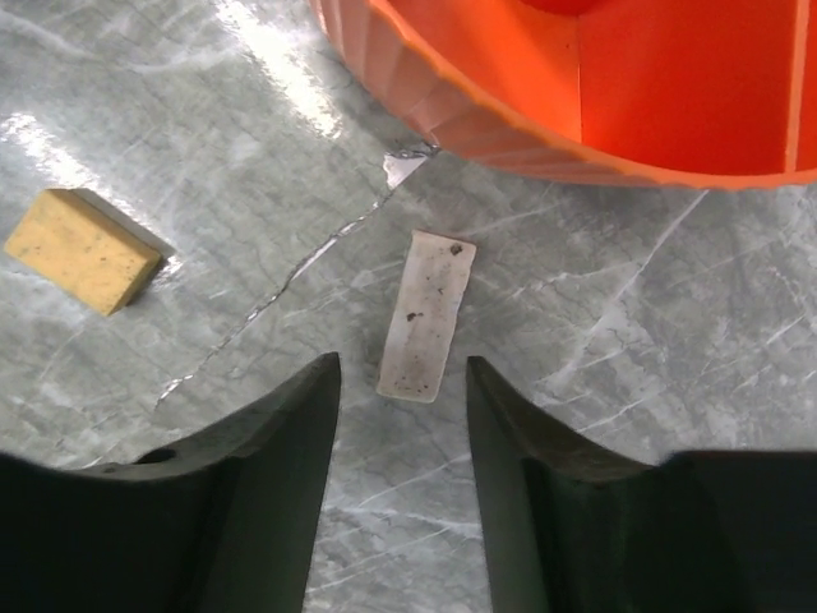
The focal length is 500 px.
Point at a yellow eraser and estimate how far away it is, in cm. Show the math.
Location: (74, 245)
Endpoints: (59, 285), (105, 218)
Size in the image = √((105 − 59)² + (285 − 218)²) = 81 px
True size ≈ 2.3 cm
Distance = focal length × true size ÷ size in the image = 500 × 2.3 ÷ 81 = 14.2 cm
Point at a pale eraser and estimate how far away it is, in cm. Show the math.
Location: (438, 264)
Endpoints: (405, 399), (445, 238)
Size in the image = √((445 − 405)² + (399 − 238)²) = 166 px
True size ≈ 5.4 cm
Distance = focal length × true size ÷ size in the image = 500 × 5.4 ÷ 166 = 16.3 cm
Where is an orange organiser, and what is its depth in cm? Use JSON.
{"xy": [605, 92], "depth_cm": 12.0}
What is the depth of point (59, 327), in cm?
15.6
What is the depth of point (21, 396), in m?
0.160
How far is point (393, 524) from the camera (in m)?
0.188
